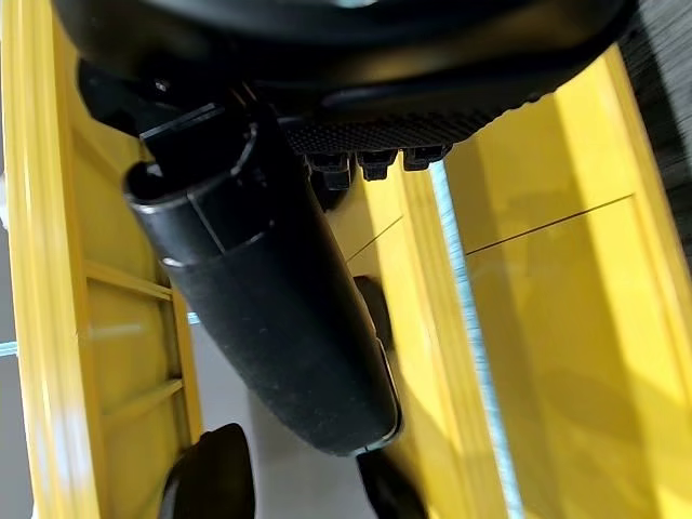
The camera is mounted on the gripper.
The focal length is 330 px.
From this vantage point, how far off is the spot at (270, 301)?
The camera is 5.7 cm from the spot at (270, 301).
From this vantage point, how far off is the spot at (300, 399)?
The camera is 7.1 cm from the spot at (300, 399).
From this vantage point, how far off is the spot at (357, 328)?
The camera is 7.0 cm from the spot at (357, 328).
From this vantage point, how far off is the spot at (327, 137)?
The camera is 7.0 cm from the spot at (327, 137).
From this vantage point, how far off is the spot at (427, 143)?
The camera is 7.4 cm from the spot at (427, 143).
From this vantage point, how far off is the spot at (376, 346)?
The camera is 8.0 cm from the spot at (376, 346).
